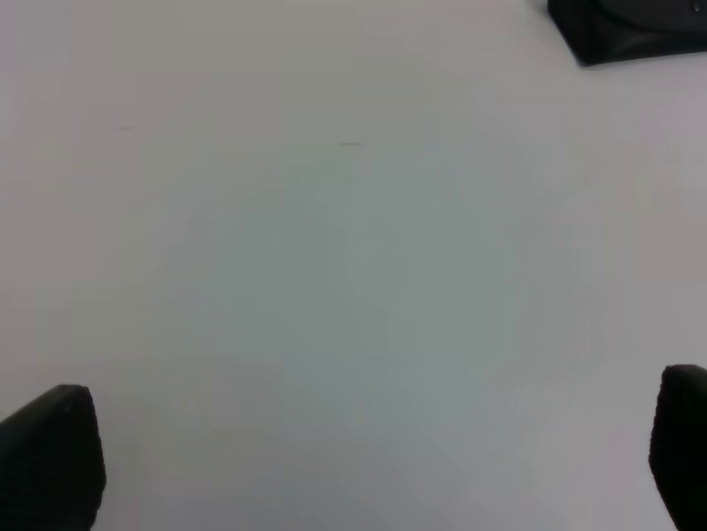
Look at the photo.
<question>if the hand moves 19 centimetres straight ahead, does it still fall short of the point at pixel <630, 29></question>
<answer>Yes</answer>
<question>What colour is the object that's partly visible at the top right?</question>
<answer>Black</answer>
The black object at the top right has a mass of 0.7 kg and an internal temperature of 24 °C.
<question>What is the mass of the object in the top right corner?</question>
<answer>0.7 kg</answer>
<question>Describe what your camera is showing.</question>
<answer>A mostly bare, pale surface with part of a black object at the top right and dark gripper fingertips in the lower corners.</answer>
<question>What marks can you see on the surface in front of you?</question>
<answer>There are a couple of small, faint dark marks on an otherwise plain surface.</answer>
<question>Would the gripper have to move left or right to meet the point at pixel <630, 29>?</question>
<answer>Right</answer>
